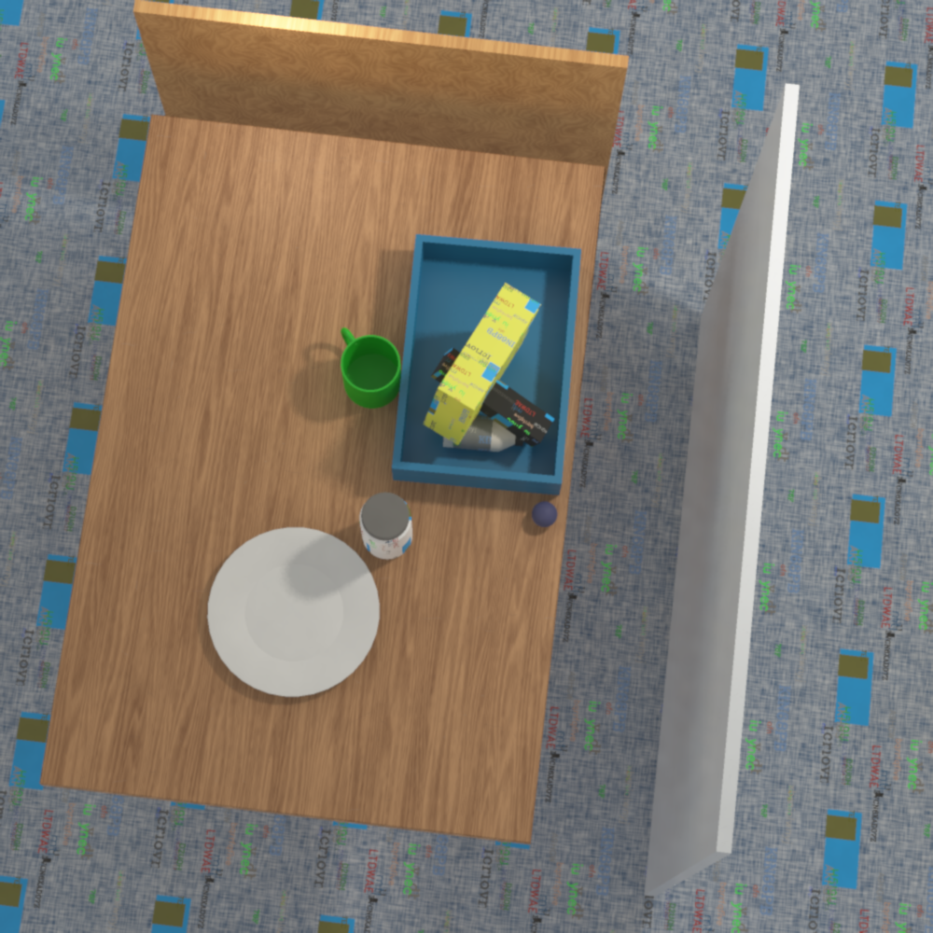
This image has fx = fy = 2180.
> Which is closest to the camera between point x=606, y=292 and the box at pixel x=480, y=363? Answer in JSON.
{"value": "box at pixel x=480, y=363"}
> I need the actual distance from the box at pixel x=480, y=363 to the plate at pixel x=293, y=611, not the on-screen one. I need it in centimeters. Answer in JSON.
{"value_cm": 48}
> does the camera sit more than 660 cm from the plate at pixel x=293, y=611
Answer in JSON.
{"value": false}
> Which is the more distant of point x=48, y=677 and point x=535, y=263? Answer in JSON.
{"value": "point x=48, y=677"}
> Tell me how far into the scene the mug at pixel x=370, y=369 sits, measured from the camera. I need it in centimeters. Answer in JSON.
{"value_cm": 343}
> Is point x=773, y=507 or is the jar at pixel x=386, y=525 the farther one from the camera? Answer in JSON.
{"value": "point x=773, y=507"}
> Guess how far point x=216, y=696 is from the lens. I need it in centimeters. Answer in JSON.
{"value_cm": 330}
